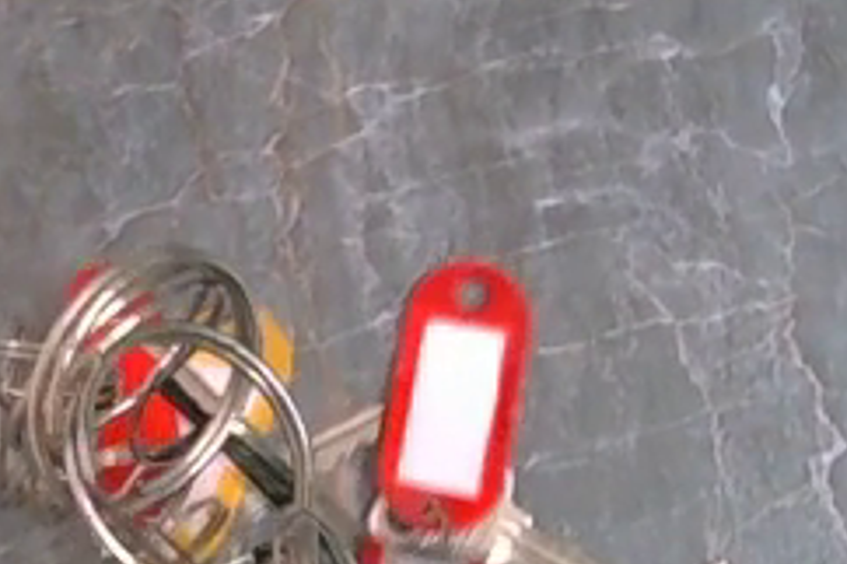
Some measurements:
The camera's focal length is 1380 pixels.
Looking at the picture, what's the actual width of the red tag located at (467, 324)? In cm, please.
Around 2.3 centimetres
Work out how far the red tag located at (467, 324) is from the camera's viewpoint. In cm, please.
Around 24.3 centimetres
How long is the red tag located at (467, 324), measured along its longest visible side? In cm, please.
Around 4.7 centimetres
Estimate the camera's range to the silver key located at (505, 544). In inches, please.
Around 9.4 inches
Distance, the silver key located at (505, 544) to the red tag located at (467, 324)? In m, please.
Around 0.039 metres
